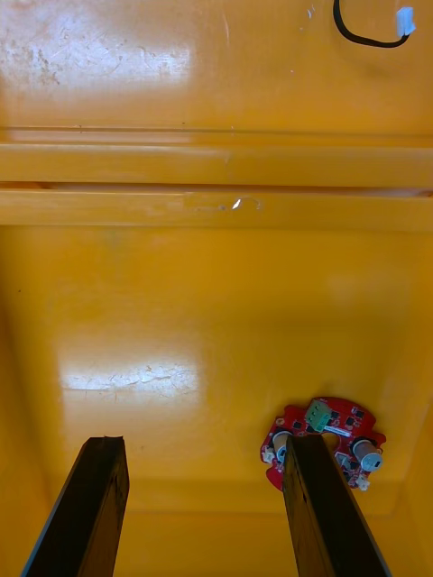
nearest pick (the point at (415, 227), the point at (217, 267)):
The point at (415, 227).
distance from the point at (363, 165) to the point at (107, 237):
14 centimetres.
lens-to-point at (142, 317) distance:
24 centimetres.
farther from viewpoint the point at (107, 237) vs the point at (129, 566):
The point at (129, 566).
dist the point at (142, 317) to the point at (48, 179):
12 centimetres.
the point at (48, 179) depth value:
14 centimetres.
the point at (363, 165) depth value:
14 centimetres.
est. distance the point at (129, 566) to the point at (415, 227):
33 centimetres.
